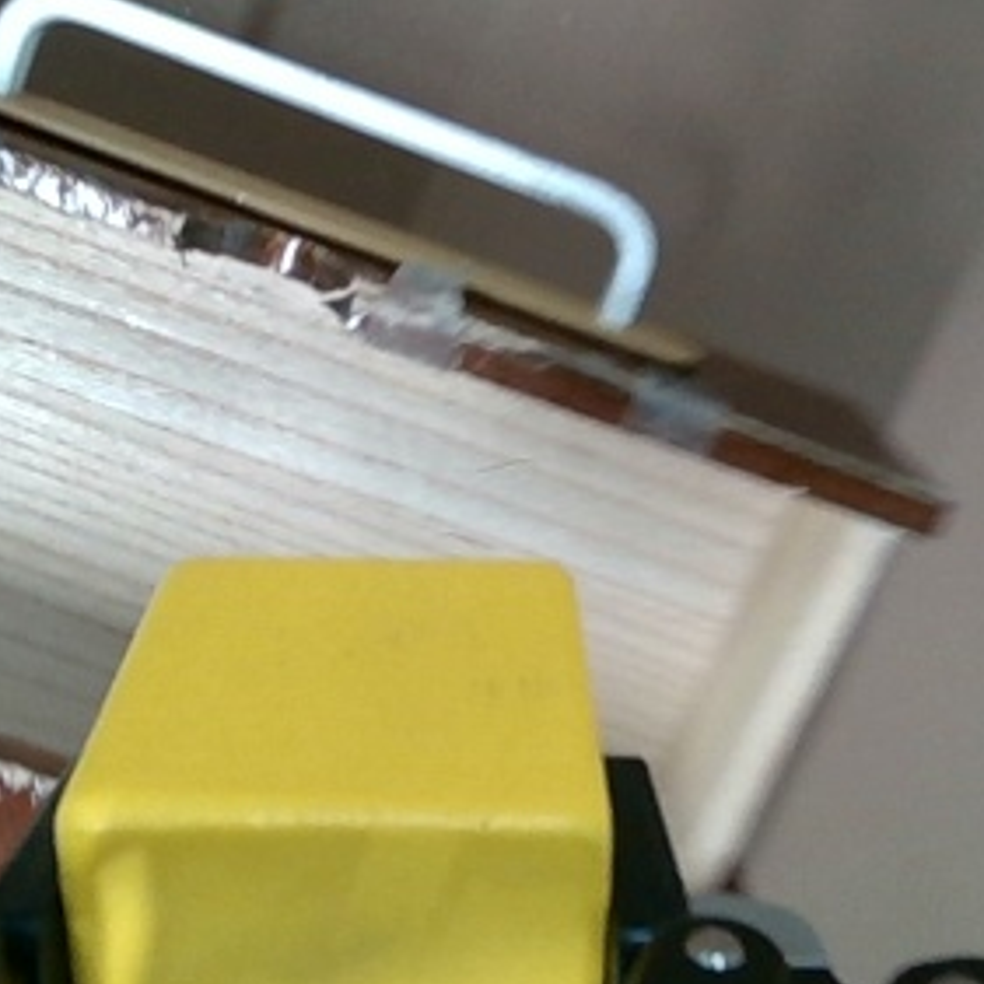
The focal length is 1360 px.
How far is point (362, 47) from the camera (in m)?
0.467
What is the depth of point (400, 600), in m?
0.156
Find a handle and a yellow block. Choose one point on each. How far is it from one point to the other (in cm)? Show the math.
Handle: at (47, 1), depth ≈ 31.5 cm
Yellow block: at (334, 824), depth ≈ 11.7 cm
Difference in the image plane ≈ 14.8 cm
Depth difference = 31.5 - 11.7 = 19.8 cm
Total distance = sqrt(difference in the image plane^2 + depth difference^2) = sqrt(14.8^2 + 19.8^2) = 24.7 cm
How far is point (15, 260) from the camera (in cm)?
36.5
